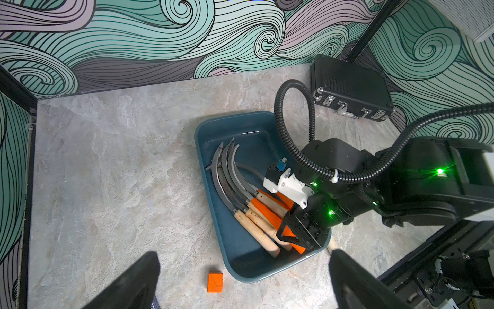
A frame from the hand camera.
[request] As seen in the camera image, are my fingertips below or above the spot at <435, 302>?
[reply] above
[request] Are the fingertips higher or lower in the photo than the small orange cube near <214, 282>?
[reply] higher
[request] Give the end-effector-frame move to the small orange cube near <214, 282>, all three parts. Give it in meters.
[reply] left: 0.058 m, down: 0.270 m, forward: 0.136 m
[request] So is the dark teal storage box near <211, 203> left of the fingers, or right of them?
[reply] left
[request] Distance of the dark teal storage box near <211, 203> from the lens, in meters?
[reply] roughly 0.361 m
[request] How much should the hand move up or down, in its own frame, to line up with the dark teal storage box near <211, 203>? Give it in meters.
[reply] down: 0.157 m
